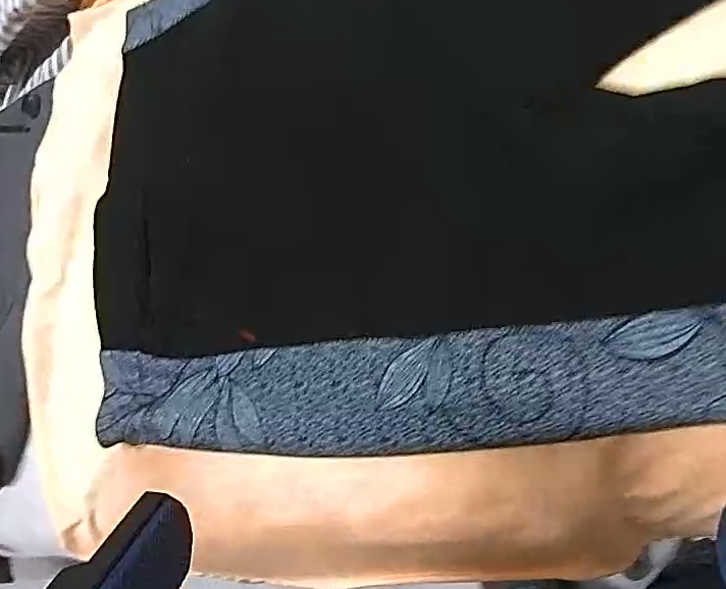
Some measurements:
Q1. Estimate the true distance between the spot at pixel (x=522, y=478) and the spot at pixel (x=592, y=311). Roughly is fine.
A1. 95 millimetres

Q2. What distance is the spot at pixel (x=522, y=478) from the camera at? Roughly is fine.
A2. 303 millimetres

Q3. Could you tell me how far apart the spot at pixel (x=374, y=19) and the spot at pixel (x=276, y=161) really are? Roughly is fine.
A3. 106 millimetres

Q4. From this vantage point, how far off is the spot at pixel (x=426, y=48)? Roughly is fine.
A4. 341 millimetres

Q5. the camera and the spot at pixel (x=192, y=335) less than 860 millimetres apart?
A5. yes

